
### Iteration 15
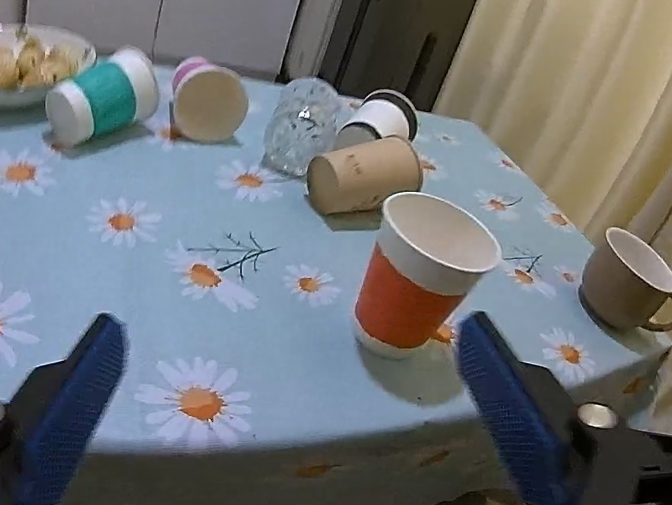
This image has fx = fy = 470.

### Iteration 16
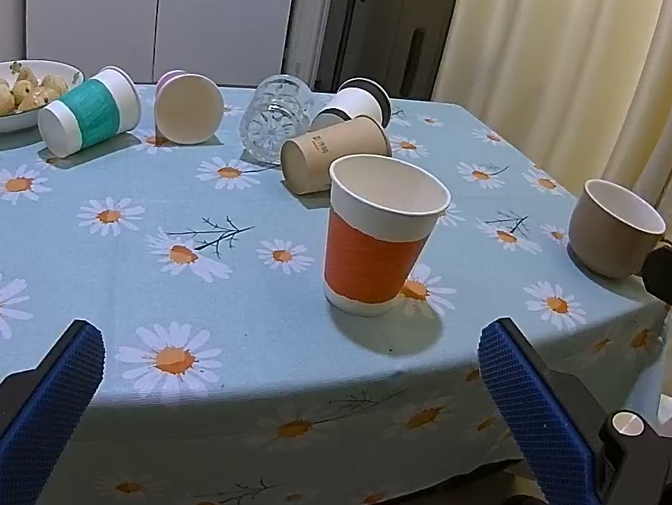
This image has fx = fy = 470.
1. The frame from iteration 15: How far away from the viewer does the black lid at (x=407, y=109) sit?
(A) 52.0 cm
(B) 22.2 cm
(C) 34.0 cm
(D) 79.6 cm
A
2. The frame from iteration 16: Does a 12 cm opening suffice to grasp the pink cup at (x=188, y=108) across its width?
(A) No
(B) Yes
B
